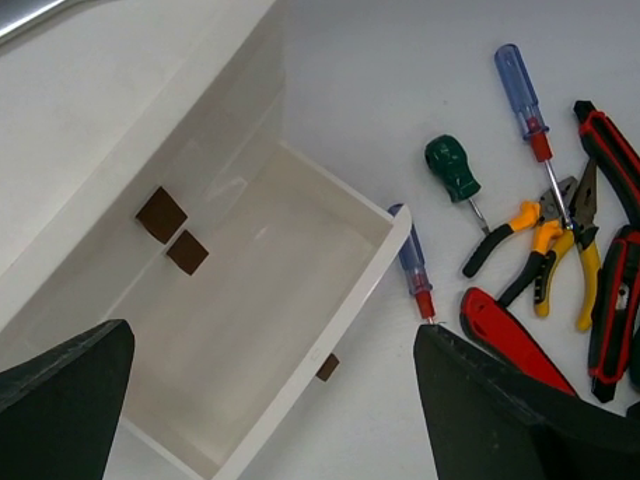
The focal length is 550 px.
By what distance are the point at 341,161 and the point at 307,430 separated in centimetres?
24.0

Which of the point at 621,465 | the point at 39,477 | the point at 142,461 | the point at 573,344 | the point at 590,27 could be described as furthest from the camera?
the point at 590,27

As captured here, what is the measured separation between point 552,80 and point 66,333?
1.621ft

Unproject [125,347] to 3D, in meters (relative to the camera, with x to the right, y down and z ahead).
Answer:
(-0.052, 0.029, 0.143)

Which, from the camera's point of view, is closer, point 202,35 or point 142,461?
point 202,35

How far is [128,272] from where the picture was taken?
0.980 ft

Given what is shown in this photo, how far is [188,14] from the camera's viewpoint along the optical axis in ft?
0.86

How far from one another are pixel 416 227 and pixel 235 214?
0.532 feet

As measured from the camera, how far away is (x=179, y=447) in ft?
1.41

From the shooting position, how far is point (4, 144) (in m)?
0.24

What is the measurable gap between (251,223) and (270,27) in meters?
0.23

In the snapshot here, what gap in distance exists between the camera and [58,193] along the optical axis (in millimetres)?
235

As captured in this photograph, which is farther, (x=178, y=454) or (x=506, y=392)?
(x=178, y=454)

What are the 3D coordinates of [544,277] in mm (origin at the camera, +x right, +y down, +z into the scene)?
(197, 34, 489)

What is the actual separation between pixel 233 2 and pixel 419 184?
0.29 metres

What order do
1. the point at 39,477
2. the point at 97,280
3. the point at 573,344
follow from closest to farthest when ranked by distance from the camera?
the point at 39,477
the point at 97,280
the point at 573,344

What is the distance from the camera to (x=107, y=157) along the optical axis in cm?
23.4

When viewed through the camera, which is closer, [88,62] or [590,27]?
[88,62]

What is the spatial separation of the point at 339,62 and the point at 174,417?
358mm

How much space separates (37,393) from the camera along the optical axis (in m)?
0.09

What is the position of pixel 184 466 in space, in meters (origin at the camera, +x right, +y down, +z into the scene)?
(-0.094, 0.156, 0.364)

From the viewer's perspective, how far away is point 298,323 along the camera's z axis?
46.8 cm

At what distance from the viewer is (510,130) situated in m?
0.53
